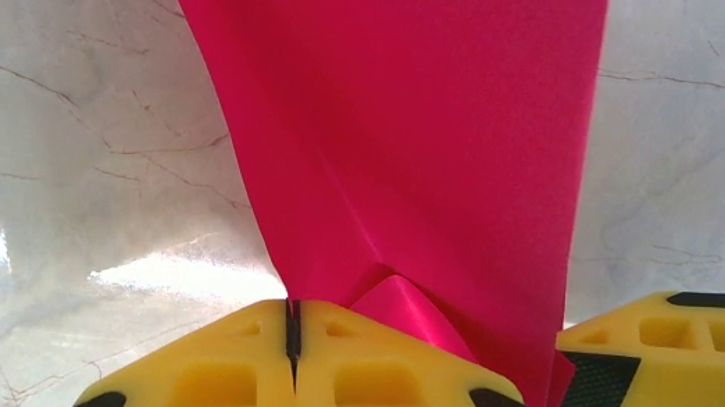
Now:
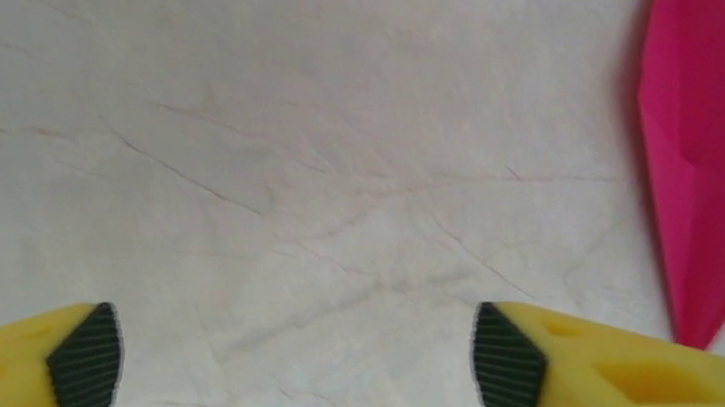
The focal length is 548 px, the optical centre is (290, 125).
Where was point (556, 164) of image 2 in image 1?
[646, 53]
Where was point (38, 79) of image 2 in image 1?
out of view
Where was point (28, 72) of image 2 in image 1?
out of view
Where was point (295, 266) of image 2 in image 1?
[138, 196]
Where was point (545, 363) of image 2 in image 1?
on the gripper
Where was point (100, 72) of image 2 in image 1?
out of view
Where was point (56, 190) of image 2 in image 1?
out of view
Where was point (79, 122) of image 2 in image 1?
out of view
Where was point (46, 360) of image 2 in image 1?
on the gripper
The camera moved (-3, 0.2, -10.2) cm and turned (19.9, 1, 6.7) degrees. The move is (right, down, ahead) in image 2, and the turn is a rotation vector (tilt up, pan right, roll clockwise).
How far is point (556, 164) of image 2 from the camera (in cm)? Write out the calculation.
In image 1: (646, 53)
Lens distortion: small
With the camera's turn undone = (646, 53) rotated by (-19.9, -1, -6.7) degrees = (634, 204)
Parallax in x = 634 - 556 = 78 px
Pixels from centre = 634 - 290 = 344 px
Depth = (focal length × move right - pixels from centre × move ahead) / parallax = (548 × (-3) - 344 × (-10.2)) / 78 = (-1644 - (-3508.8)) / 78 = 1864.8 / 78 = 23.9 cm
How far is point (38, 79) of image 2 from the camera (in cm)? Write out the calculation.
In image 1: out of view, so can't triangulate
Depth by eye ≈ 17.7 cm
